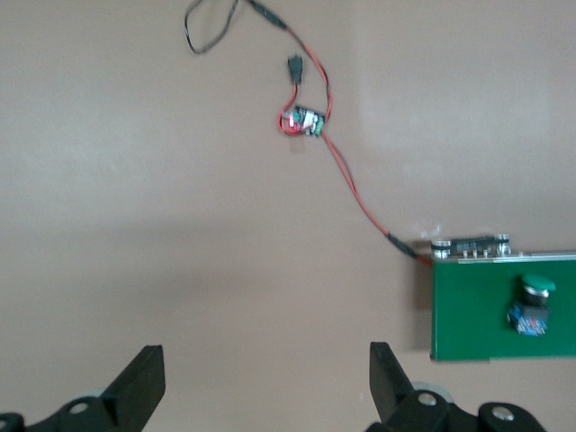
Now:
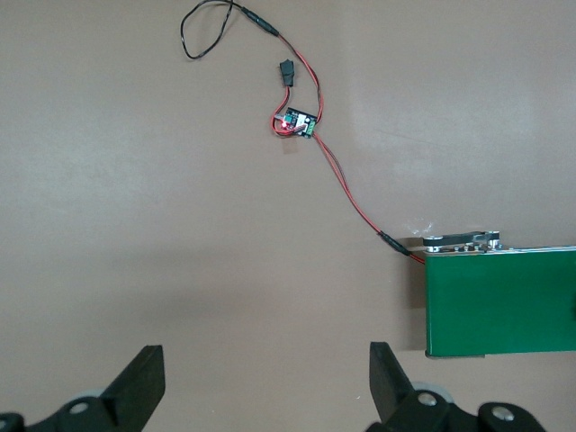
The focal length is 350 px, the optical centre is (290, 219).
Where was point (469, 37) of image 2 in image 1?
[486, 33]
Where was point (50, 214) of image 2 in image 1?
[53, 211]
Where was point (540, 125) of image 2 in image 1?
[556, 126]
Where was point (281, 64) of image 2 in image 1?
[289, 60]
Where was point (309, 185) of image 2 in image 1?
[316, 186]
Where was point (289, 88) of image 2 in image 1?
[297, 85]
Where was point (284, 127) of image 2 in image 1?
[292, 126]
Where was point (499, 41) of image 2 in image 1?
[517, 38]
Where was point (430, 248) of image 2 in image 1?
[438, 253]
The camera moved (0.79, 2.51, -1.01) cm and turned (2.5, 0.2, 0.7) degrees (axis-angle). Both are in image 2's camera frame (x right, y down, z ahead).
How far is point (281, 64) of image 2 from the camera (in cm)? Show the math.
Same point in image 1: (289, 60)
Lens distortion: small
Without the rotation = (289, 60) rotated by (-2.5, -0.2, -0.7) degrees = (286, 78)
Shift in y = 78 - 64 = 14 px
Pixels from centre = 78 - 219 = -141 px
Depth = (focal length × move down - pixels from centre × move ahead) / shift = (350 × 2.51 - (-141) × (-1.01)) / 14 = (878.5 - 142.41) / 14 = 736.09 / 14 = 52.6 cm
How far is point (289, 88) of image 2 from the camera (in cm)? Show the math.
Same point in image 1: (297, 85)
Lens distortion: small
Without the rotation = (297, 85) rotated by (-2.5, -0.2, -0.7) degrees = (294, 102)
Shift in y = 102 - 88 = 14 px
Pixels from centre = 102 - 219 = -117 px
Depth = (focal length × move down - pixels from centre × move ahead) / shift = (350 × 2.51 - (-117) × (-1.01)) / 14 = (878.5 - 118.17) / 14 = 760.33 / 14 = 54.3 cm
